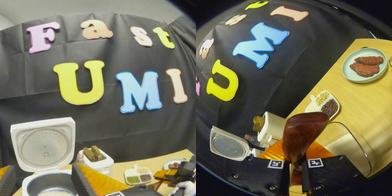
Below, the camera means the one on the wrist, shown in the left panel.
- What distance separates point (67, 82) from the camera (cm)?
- 87.4 cm.
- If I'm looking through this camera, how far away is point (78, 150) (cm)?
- 86.2 cm.
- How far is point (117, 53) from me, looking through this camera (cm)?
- 95.2 cm.
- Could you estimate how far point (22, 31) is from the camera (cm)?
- 89.4 cm.
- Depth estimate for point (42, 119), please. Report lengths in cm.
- 83.3 cm.
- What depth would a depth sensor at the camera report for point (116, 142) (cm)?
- 91.8 cm.
